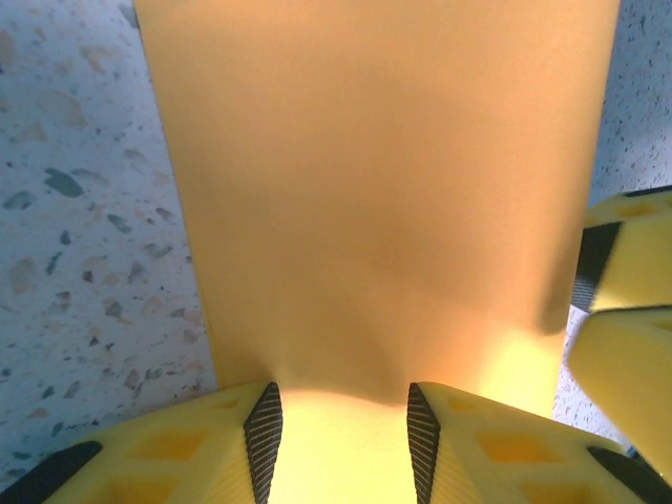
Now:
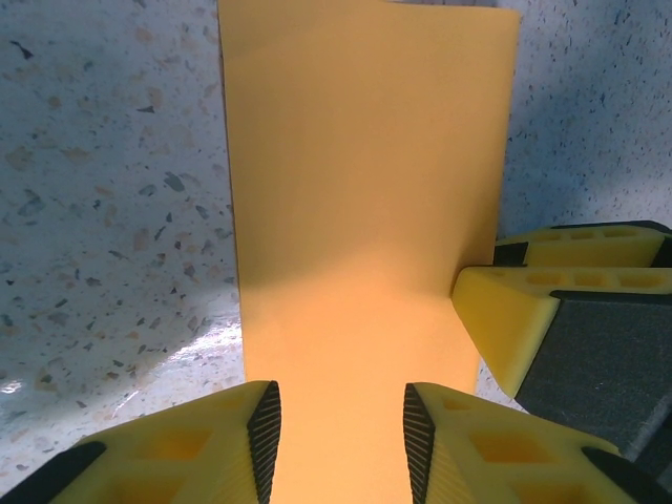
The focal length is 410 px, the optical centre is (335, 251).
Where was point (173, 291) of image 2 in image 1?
[93, 342]
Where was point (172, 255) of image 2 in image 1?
[82, 292]
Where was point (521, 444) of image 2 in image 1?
on the gripper
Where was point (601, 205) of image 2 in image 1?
[637, 156]
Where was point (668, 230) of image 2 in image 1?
out of view
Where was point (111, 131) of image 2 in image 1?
out of view
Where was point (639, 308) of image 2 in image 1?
out of view
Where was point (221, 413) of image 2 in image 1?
on the gripper
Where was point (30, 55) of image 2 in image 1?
out of view
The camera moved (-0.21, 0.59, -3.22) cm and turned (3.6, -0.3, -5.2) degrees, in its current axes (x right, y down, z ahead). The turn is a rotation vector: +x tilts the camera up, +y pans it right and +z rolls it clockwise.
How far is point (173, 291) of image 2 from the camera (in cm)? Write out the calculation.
Same point in image 1: (93, 342)
Lens distortion: small
Without the rotation = (93, 342) rotated by (-3.6, 0.3, 5.2) degrees = (84, 346)
Parallax in x = 84 - 173 = -89 px
Pixels from centre = 84 - 335 = -251 px
Depth = (focal length · move right - pixels from centre · move ahead) / parallax = (410 · (-0.21) - (-251) · (-3.22)) / (-89) = (-86.1 - 808.22) / (-89) = -894.32 / (-89) = 10.0 cm
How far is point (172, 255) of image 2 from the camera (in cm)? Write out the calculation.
Same point in image 1: (82, 292)
Lens distortion: small
Without the rotation = (82, 292) rotated by (-3.6, 0.3, 5.2) degrees = (79, 295)
Parallax in x = 79 - 172 = -93 px
Pixels from centre = 79 - 335 = -256 px
Depth = (focal length · move right - pixels from centre · move ahead) / parallax = (410 · (-0.21) - (-256) · (-3.22)) / (-93) = (-86.1 - 824.32) / (-93) = -910.42 / (-93) = 9.8 cm
